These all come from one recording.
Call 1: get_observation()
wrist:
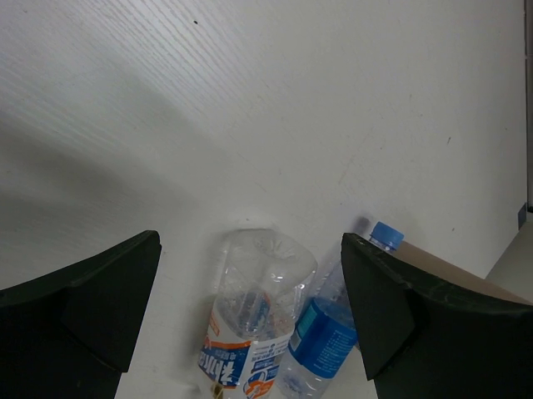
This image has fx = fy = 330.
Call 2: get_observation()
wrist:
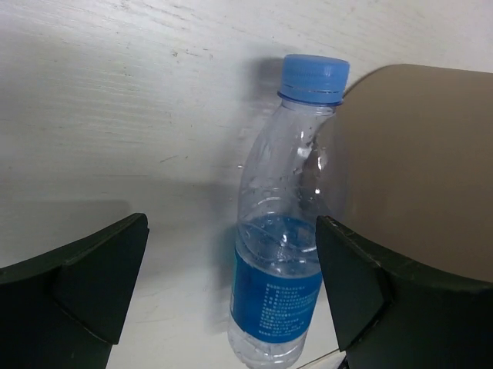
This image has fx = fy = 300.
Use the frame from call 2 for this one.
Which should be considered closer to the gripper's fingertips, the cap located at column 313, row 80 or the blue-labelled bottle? The blue-labelled bottle
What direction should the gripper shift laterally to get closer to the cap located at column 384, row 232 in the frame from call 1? Right
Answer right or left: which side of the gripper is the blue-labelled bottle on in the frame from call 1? Right
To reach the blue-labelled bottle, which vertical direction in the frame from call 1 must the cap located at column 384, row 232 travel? Down
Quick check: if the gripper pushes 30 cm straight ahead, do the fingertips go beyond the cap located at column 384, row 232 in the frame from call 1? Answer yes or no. Yes
